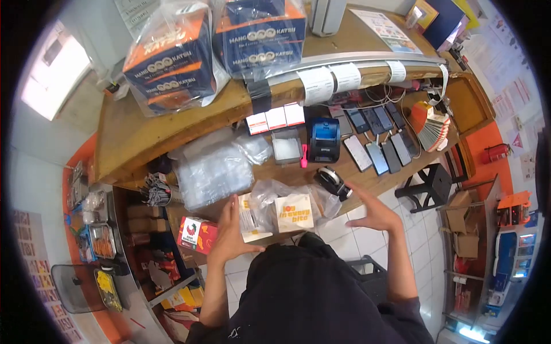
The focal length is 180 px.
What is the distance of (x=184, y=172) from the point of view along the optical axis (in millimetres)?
707

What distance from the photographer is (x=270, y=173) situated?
731mm

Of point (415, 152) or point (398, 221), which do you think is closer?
point (398, 221)

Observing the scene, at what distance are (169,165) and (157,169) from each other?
0.072m

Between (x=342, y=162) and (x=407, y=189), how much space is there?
3.703ft

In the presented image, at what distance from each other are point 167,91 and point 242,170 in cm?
47.2

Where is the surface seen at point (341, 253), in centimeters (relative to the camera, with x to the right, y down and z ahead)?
(55.0, 72.7, 137.6)

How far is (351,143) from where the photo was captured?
743mm

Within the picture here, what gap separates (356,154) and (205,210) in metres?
0.708

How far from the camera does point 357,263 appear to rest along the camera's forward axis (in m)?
1.166

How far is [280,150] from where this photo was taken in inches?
28.41

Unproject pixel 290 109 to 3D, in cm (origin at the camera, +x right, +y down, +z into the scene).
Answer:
(4.3, -25.1, 67.8)

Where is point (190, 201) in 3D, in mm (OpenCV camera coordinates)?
(-384, 127, 680)

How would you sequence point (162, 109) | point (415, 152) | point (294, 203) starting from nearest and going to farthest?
point (162, 109) < point (294, 203) < point (415, 152)

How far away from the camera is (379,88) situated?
79.6 centimetres

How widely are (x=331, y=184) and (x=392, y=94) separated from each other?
78.3cm

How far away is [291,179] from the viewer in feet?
2.354

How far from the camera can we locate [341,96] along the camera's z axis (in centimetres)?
76.8

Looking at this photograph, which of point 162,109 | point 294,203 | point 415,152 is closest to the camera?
point 162,109

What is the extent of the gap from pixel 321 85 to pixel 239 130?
0.450 m

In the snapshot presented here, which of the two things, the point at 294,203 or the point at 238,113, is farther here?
the point at 294,203

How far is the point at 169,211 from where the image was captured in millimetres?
664
